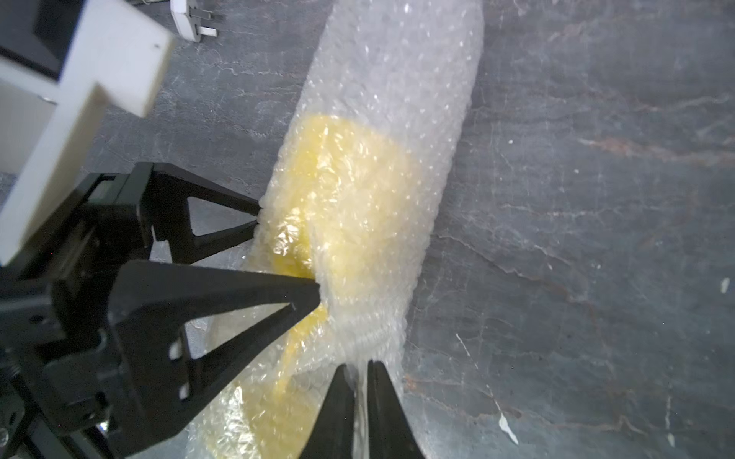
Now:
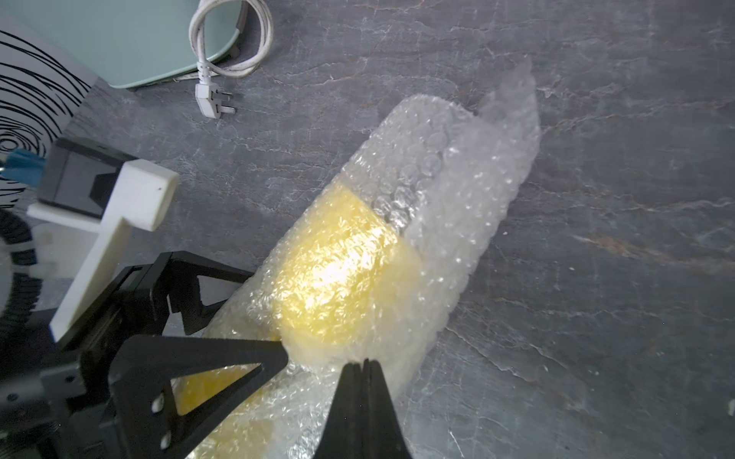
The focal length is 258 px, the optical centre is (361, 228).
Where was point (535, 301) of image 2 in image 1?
[540, 204]
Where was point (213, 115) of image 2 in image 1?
[192, 36]
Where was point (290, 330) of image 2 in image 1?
moved
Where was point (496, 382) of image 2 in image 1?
[501, 284]
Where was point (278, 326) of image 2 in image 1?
moved
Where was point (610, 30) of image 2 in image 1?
out of view
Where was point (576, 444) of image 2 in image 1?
[578, 332]
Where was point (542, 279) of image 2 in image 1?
[547, 183]
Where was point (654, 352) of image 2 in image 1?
[653, 242]
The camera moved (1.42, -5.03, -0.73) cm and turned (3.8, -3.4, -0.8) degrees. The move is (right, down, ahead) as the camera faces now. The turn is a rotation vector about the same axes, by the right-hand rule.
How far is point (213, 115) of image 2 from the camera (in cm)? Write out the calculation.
Match in image 1: (192, 36)
Lens distortion: small, but non-square pixels can throw off triangulation
Depth by eye ≈ 30.7 cm
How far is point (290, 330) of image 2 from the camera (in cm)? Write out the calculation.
Match in image 1: it moved, so can't triangulate
Depth by eye ≈ 14.8 cm
